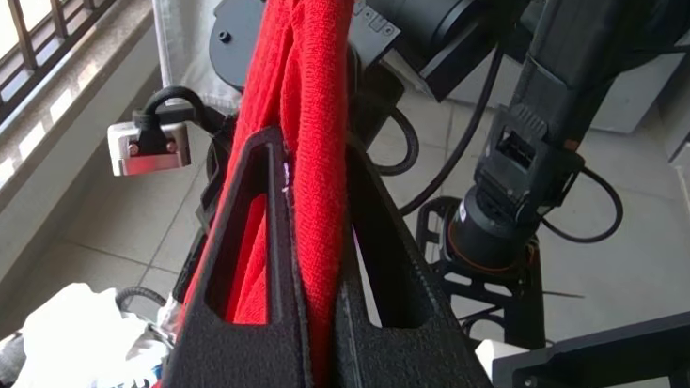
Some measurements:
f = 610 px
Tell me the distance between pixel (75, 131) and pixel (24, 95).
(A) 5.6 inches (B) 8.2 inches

A

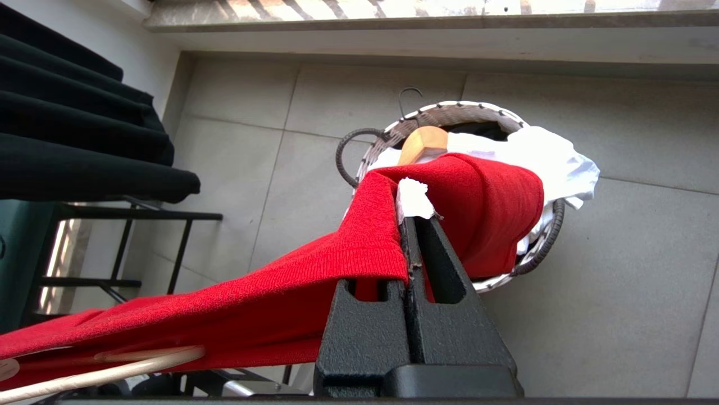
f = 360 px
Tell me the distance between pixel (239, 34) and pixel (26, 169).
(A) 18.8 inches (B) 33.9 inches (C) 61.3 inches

B

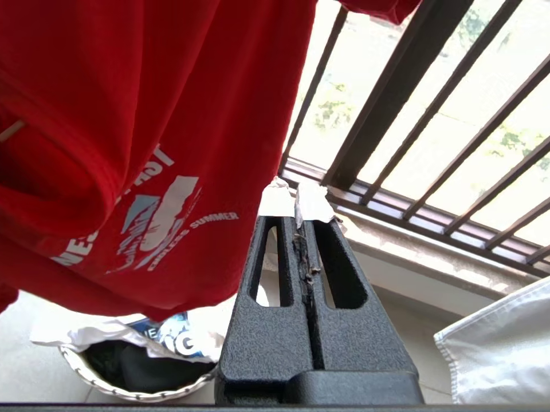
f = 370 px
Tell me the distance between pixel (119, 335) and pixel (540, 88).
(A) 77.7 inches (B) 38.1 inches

B

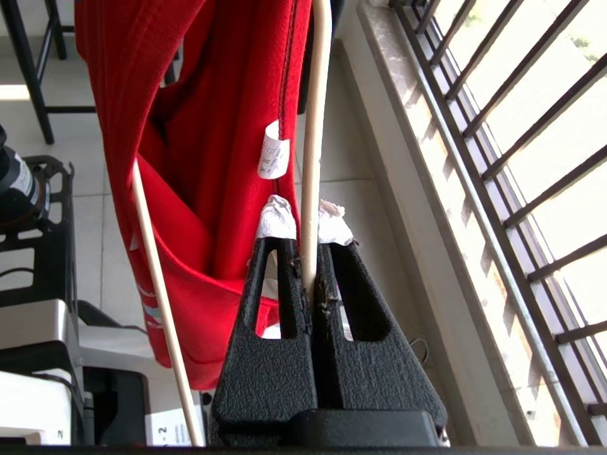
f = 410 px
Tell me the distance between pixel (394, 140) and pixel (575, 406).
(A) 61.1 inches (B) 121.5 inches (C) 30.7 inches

C

